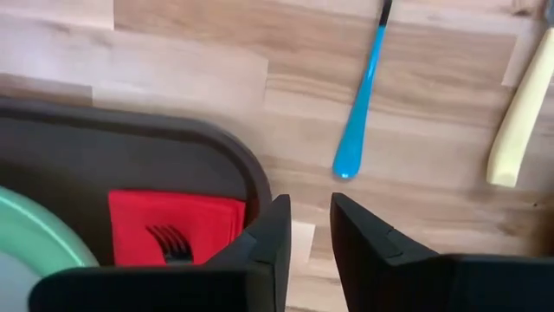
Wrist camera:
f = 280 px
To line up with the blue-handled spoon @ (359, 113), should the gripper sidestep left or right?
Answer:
Right
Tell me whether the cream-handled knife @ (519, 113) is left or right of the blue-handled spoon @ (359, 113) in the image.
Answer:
Right
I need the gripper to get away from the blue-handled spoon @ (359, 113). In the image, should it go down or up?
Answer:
Down
